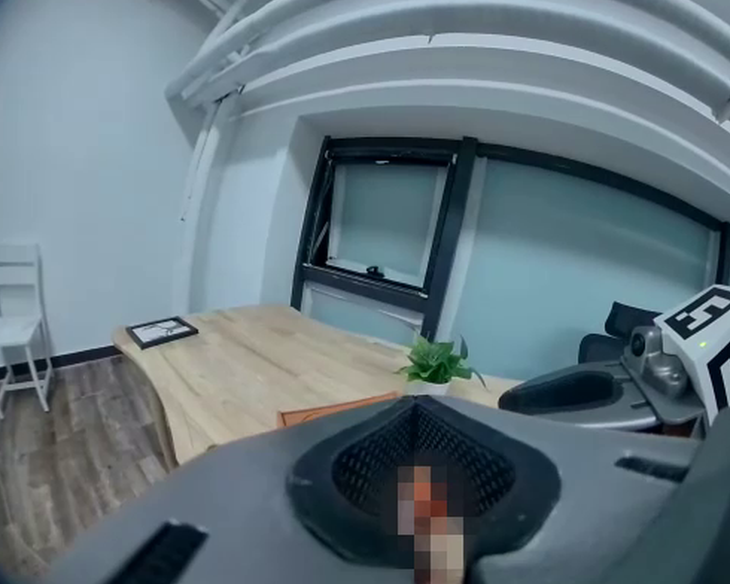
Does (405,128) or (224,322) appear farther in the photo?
(405,128)

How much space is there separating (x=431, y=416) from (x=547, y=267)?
120.4 centimetres

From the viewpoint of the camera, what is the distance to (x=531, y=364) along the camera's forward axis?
96.4cm

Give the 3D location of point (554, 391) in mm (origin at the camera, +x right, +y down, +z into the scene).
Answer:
(157, 87, 140)

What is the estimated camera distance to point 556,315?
88.7 centimetres

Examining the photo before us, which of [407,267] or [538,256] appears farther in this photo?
[407,267]

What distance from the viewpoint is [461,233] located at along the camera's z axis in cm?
108.7

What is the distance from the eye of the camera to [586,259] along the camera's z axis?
79.0cm

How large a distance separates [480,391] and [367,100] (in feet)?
4.439

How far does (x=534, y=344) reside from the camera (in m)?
0.952

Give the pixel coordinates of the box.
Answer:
(337, 410)

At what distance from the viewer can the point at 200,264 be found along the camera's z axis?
158.0 centimetres

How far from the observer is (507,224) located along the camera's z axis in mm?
974

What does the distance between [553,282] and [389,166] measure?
3.837 ft

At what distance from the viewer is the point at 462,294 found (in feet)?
3.663

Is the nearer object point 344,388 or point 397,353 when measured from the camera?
point 344,388

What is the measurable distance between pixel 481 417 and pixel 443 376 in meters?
0.461

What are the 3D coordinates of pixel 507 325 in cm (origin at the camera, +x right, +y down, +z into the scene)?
(73.4, 18.1, 101.6)
